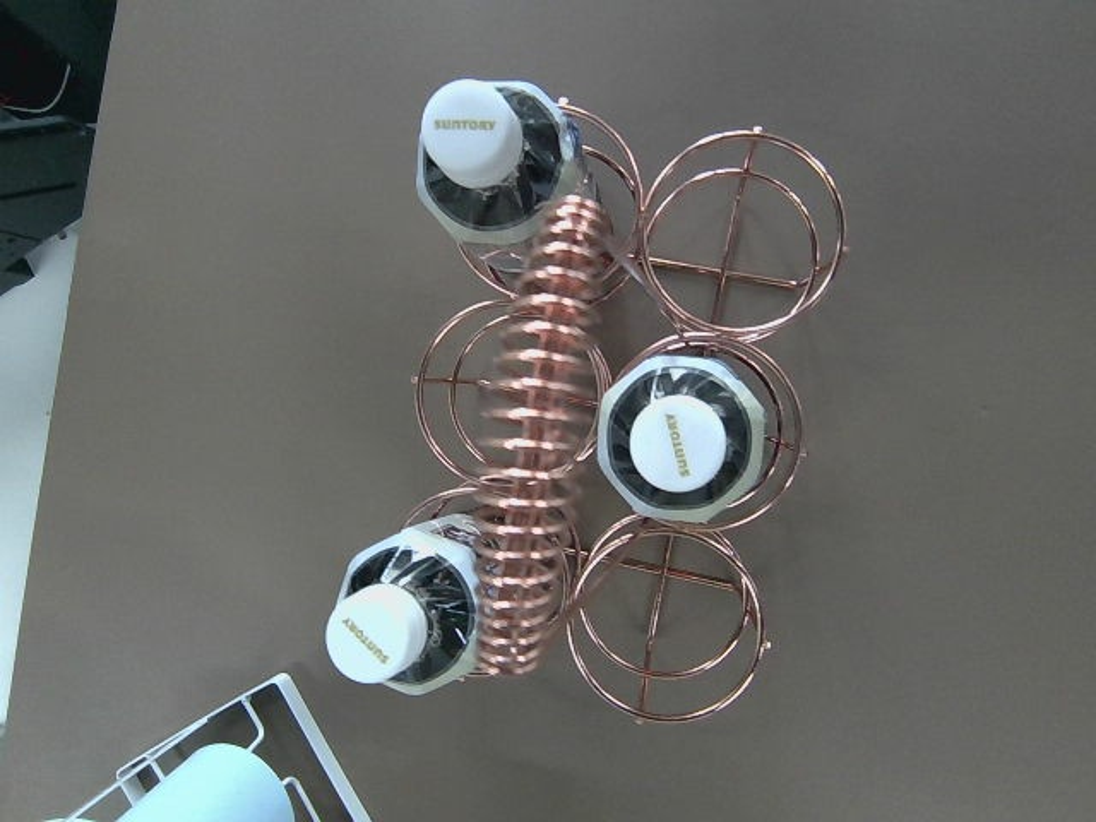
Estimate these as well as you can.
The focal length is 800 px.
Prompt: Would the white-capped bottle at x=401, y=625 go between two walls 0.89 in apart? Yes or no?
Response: No

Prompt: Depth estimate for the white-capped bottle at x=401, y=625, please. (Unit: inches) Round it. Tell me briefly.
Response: The camera is separated from the white-capped bottle at x=401, y=625 by 12 in.

